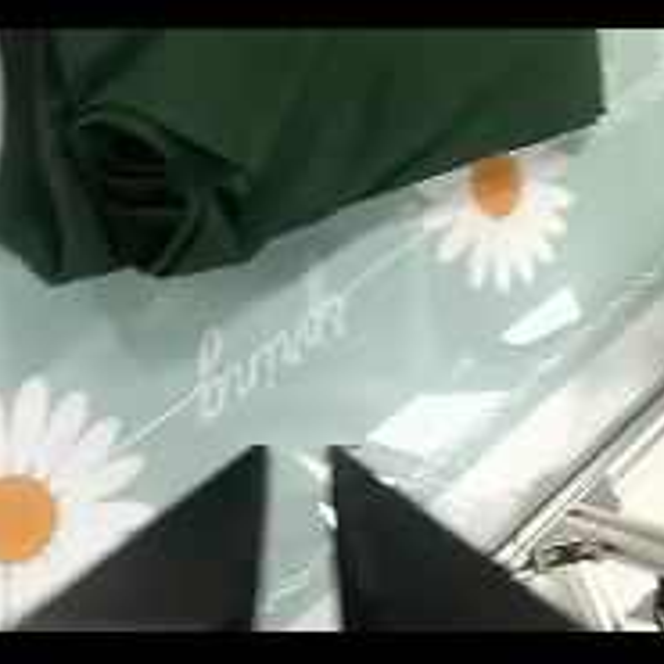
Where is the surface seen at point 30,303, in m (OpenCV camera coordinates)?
(-0.123, -0.012, 0.350)

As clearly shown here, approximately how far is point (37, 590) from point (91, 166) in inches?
7.00

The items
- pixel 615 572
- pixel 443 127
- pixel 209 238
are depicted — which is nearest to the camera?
pixel 209 238

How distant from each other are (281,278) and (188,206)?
7.7 centimetres

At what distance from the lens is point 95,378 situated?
36.6 cm

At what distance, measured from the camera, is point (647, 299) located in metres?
0.571

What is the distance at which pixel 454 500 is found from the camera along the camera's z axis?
48.3 centimetres

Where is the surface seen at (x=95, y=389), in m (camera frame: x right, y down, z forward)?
(-0.101, 0.025, 0.366)

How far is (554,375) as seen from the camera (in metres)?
0.523

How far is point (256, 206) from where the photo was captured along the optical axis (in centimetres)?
38.0

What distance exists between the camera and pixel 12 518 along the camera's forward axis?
0.350 meters

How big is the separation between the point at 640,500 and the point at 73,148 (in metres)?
0.424

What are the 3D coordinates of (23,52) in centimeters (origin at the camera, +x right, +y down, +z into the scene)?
(-12.3, -11.2, 34.2)

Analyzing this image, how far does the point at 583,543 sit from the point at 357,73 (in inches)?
11.55

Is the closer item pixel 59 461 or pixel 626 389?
pixel 59 461

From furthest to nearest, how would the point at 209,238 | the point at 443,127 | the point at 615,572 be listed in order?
1. the point at 615,572
2. the point at 443,127
3. the point at 209,238

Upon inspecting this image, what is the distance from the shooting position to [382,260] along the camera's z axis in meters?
0.448

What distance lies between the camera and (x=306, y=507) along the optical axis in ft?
1.408

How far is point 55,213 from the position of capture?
34.6 cm

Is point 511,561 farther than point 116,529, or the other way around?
point 511,561

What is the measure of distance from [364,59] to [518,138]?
10.5 cm

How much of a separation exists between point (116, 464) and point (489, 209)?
25.0cm

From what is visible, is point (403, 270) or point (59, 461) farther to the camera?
point (403, 270)
